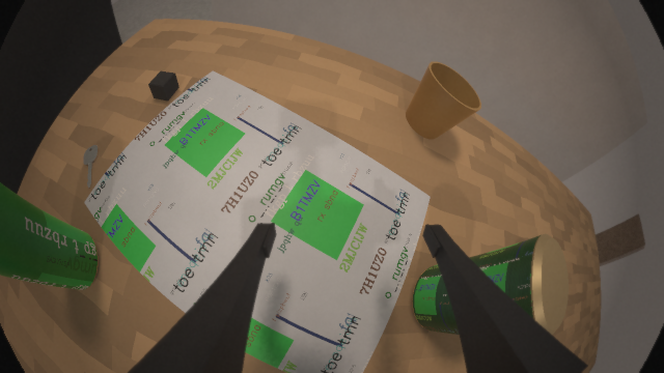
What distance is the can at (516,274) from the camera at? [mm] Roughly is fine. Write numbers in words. Eighty-seven millimetres
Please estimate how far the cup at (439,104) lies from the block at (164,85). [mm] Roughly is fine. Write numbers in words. Two hundred ninety-four millimetres
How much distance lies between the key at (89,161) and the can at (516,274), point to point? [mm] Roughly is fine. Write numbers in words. Three hundred sixty-three millimetres
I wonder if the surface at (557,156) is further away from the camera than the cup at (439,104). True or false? True
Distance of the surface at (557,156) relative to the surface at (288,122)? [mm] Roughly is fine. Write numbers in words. One thousand ninety-six millimetres
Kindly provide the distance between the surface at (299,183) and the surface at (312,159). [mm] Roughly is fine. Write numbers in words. Twenty-nine millimetres
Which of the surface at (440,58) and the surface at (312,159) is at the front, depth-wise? The surface at (312,159)
